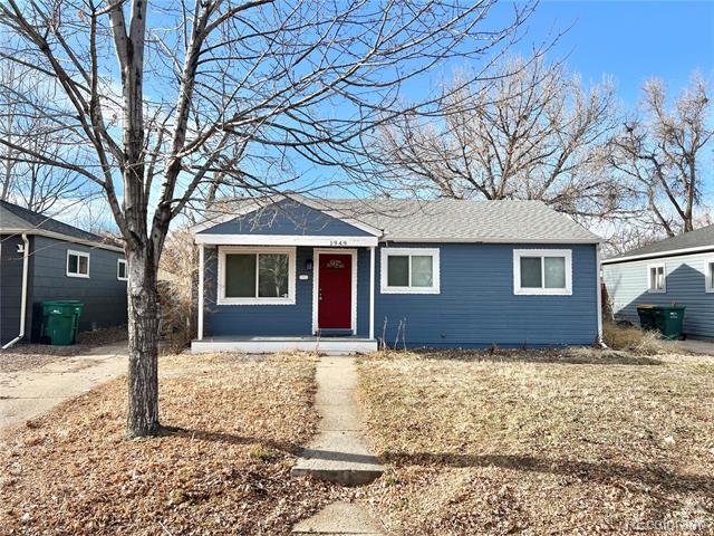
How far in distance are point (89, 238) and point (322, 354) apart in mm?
9211

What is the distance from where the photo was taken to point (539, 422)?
5.07 m

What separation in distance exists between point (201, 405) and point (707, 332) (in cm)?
1548

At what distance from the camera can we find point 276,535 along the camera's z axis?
9.84 ft

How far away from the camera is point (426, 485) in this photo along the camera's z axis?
370cm

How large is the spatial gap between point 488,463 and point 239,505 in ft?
6.86

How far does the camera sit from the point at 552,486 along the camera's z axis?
11.8 feet

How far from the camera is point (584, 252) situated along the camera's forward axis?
11.9m

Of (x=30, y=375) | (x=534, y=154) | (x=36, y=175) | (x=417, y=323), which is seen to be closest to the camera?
(x=30, y=375)

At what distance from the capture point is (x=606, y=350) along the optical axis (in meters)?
11.1

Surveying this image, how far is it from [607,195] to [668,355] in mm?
14087

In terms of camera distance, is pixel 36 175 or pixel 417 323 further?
pixel 36 175

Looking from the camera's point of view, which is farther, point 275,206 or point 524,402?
point 524,402

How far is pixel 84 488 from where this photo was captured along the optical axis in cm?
339

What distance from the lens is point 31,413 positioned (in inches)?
222

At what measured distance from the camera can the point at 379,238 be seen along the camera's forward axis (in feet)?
36.5

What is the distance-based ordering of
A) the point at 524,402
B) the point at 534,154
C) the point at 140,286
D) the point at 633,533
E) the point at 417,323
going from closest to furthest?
the point at 633,533 → the point at 140,286 → the point at 524,402 → the point at 417,323 → the point at 534,154

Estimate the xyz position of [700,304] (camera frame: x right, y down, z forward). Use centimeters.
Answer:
(1085, 115, 1459)

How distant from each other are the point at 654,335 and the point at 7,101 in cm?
1443

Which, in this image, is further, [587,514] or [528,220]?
[528,220]

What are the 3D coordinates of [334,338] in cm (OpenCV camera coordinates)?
(-53, 166, 1077)

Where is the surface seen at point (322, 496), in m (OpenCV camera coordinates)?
(-0.27, 1.78, 3.59)

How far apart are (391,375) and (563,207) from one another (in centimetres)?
1835
